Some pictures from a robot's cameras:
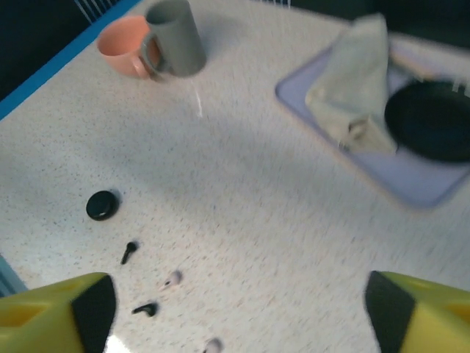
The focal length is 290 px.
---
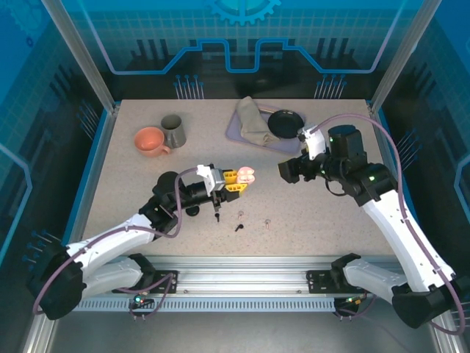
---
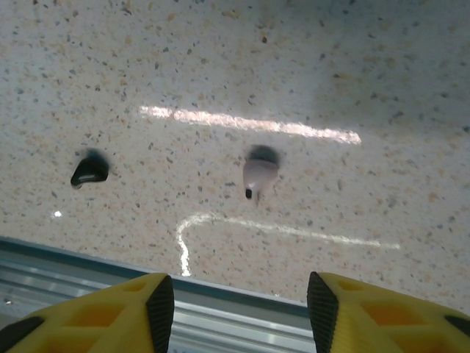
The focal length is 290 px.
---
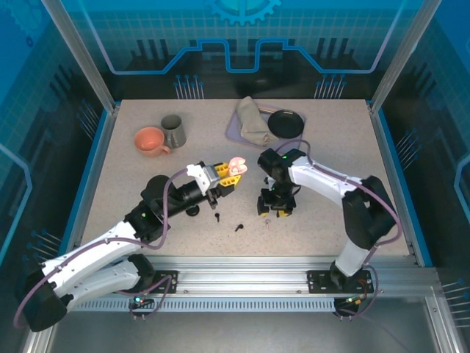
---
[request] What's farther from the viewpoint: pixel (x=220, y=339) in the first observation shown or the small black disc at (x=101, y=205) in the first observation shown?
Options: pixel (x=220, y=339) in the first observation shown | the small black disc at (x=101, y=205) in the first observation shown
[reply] the small black disc at (x=101, y=205) in the first observation shown
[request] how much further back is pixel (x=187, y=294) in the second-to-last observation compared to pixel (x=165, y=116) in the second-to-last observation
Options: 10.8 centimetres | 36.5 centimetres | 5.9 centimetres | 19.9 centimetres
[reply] 10.8 centimetres
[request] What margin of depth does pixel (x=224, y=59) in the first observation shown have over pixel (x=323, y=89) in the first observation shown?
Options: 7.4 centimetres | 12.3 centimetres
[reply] 12.3 centimetres
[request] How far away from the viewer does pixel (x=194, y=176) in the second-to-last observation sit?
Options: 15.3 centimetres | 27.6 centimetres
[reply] 15.3 centimetres
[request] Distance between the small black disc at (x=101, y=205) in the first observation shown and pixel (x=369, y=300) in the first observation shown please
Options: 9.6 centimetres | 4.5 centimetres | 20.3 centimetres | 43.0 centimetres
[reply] 43.0 centimetres
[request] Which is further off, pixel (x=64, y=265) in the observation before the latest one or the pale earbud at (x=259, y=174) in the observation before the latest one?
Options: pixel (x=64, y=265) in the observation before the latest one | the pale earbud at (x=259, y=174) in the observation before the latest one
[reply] pixel (x=64, y=265) in the observation before the latest one
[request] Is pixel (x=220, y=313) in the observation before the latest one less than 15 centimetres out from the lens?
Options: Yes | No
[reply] No
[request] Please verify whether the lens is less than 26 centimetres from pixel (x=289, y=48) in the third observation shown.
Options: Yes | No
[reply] Yes
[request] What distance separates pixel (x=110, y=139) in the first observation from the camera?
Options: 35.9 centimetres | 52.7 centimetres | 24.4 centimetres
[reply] 52.7 centimetres
